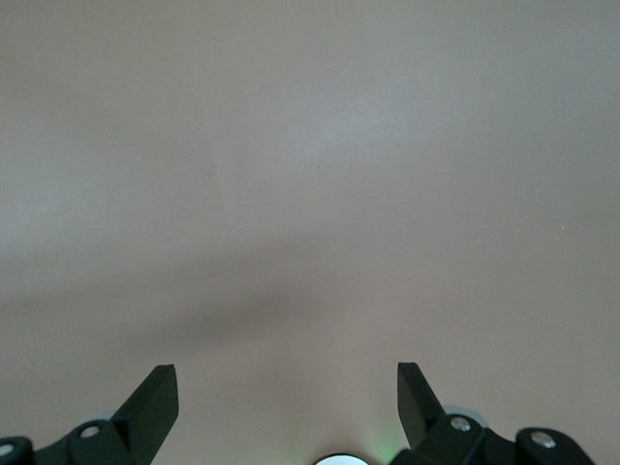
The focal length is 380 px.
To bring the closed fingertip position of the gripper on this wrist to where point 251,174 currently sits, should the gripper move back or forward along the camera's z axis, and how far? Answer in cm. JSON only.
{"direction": "forward", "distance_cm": 47.5}

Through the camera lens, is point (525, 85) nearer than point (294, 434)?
Yes

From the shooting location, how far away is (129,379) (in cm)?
69.3

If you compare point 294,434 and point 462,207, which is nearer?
point 462,207

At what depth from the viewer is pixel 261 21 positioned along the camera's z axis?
600 mm

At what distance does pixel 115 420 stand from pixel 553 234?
73.3cm

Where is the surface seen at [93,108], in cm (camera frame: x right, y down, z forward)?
(-36.5, -21.0, 61.9)

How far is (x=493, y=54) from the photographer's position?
0.61 meters

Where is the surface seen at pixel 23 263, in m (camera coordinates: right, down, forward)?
(-0.511, 0.051, 0.657)

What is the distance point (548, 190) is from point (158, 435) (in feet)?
2.33

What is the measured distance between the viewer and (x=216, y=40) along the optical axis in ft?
1.98

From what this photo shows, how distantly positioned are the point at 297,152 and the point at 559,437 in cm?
57.8

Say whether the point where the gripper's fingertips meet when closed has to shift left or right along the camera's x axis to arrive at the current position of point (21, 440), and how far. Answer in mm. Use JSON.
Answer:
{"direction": "left", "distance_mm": 68}

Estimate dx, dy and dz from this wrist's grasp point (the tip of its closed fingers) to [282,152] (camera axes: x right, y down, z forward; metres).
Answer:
(-0.040, -0.197, 0.470)

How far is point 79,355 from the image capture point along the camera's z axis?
68.4 centimetres

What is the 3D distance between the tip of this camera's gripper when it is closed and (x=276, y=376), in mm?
573

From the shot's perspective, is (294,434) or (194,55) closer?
(194,55)

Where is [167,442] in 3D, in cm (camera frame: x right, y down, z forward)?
(-27.9, 40.0, 71.3)

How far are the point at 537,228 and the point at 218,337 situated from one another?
0.60m

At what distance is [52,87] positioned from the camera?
613 mm

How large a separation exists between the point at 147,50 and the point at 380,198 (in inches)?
17.87

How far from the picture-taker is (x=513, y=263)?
66.6cm

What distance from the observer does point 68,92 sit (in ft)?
2.02

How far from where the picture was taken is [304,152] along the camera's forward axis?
634 millimetres

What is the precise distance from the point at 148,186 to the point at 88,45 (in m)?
0.24
